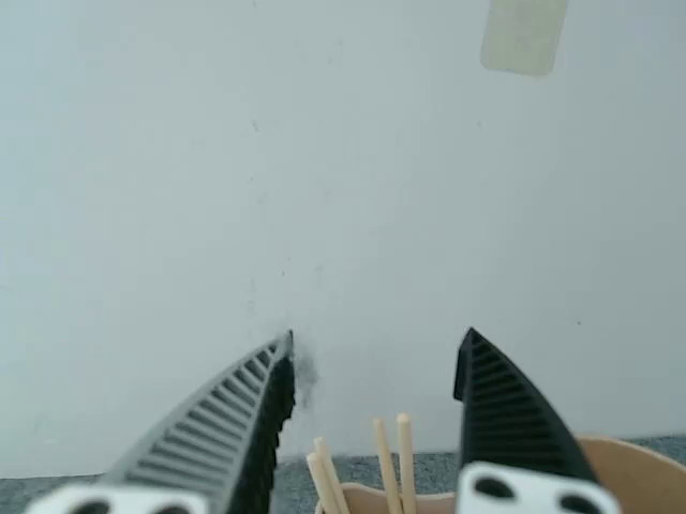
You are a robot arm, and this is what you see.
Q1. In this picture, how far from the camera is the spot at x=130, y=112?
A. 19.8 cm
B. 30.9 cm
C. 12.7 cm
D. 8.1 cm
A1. B

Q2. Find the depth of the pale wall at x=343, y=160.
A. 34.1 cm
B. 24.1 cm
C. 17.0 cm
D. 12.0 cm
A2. A

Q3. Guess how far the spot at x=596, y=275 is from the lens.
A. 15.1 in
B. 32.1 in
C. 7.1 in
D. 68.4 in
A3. A

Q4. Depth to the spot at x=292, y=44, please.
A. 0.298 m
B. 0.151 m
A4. A

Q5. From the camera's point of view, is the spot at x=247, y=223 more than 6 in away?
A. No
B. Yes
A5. B

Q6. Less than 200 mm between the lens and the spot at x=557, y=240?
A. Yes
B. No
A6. B

